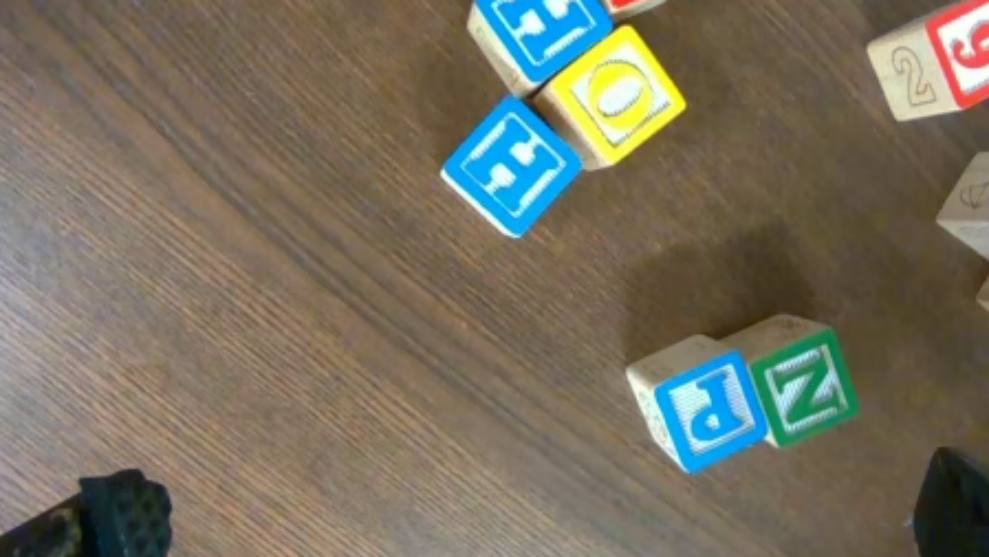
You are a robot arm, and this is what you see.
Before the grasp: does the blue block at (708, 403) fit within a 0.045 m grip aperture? yes
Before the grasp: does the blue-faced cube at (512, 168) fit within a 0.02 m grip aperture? no
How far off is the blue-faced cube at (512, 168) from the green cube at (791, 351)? 0.103 m
